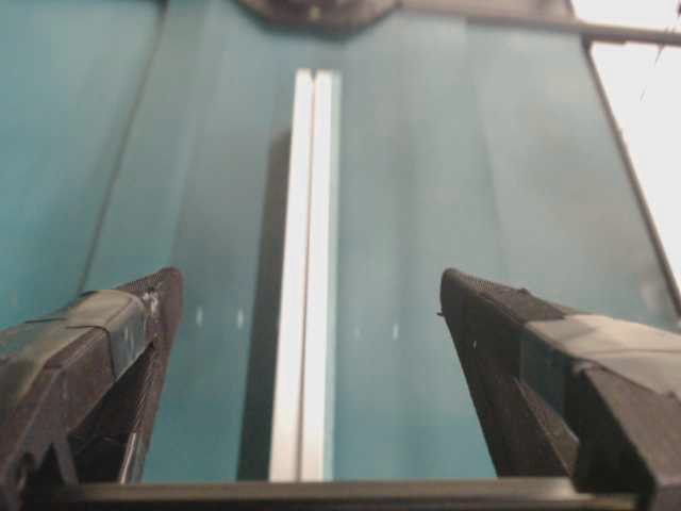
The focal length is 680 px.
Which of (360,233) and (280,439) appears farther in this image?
(360,233)

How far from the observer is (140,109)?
60.0 cm

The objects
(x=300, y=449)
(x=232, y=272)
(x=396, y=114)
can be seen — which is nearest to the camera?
(x=300, y=449)

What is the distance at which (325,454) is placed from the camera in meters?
0.397

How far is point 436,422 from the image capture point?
0.442 metres

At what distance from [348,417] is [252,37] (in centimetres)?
40.8

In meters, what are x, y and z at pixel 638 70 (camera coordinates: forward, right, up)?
(0.716, 0.330, 0.192)

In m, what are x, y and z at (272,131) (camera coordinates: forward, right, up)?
(0.600, -0.049, 0.106)

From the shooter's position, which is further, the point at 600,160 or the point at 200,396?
the point at 600,160

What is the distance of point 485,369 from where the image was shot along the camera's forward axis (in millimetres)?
137

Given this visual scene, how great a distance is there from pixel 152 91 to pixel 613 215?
1.380 ft

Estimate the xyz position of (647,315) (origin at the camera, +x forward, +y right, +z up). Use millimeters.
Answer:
(509, 241, -49)

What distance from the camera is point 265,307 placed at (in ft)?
1.593

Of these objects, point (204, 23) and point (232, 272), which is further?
point (204, 23)

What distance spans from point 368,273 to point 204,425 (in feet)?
0.552

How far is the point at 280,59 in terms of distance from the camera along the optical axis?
662 millimetres

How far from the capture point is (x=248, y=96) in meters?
0.625

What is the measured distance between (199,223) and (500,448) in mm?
422

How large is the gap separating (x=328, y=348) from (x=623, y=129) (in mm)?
397

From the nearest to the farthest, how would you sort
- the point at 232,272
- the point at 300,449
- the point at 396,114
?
the point at 300,449
the point at 232,272
the point at 396,114

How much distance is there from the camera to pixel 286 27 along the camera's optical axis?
0.694 meters

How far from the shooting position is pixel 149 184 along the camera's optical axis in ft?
1.786

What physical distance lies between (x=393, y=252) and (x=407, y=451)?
161mm
